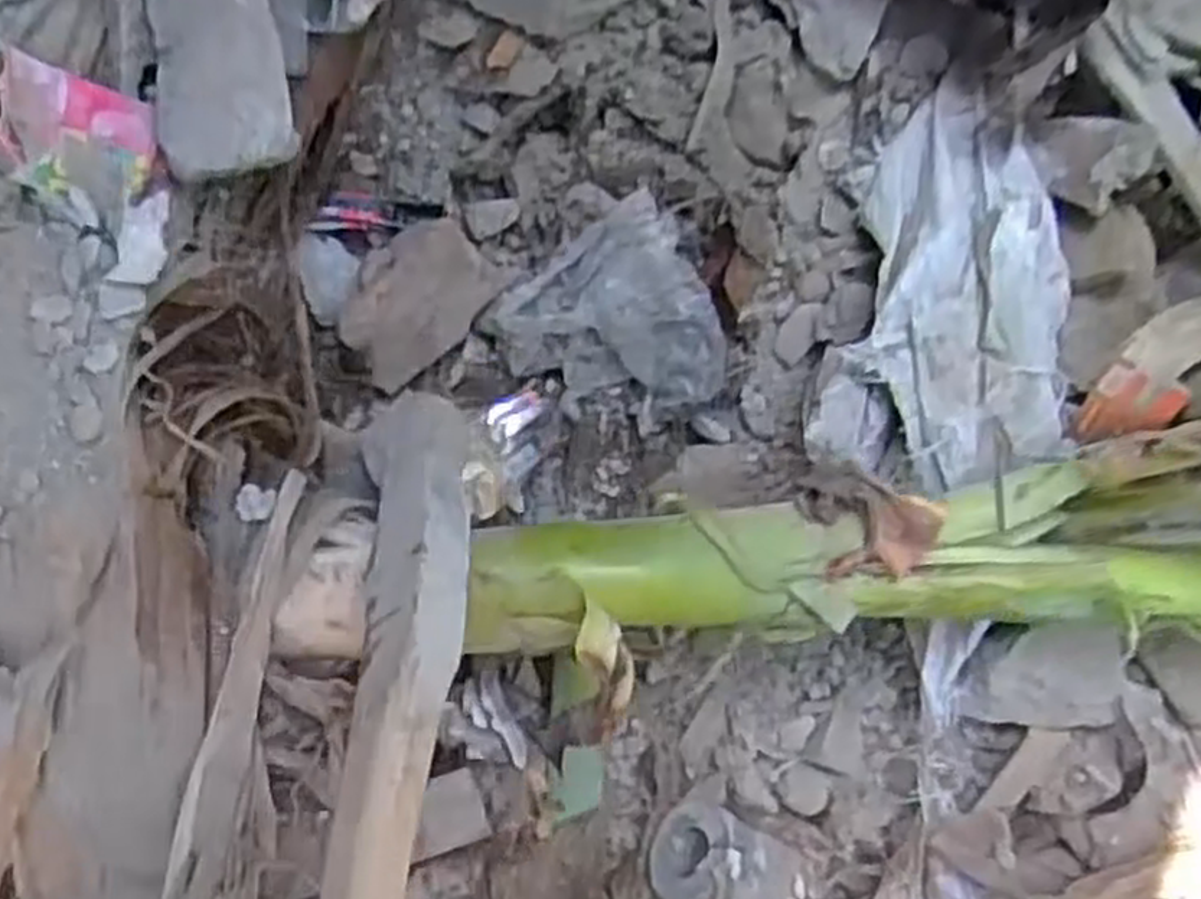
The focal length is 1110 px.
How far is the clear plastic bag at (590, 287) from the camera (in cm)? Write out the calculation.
Endpoints: (510, 369), (679, 236)
Real span ≈ 15.3 cm
Apparent span = √((679 - 510)² + (369 - 236)²) = 215 px
Distance from the camera = focal length · real span / apparent span = 1110 · 15.3 / 215 = 79.0 cm
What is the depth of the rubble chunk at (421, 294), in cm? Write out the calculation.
Endpoints: (348, 348), (476, 246)
Real span ≈ 11.3 cm
Apparent span = √((476 - 348)² + (348 - 246)²) = 164 px
Distance from the camera = focal length · real span / apparent span = 1110 · 11.3 / 164 = 76.5 cm
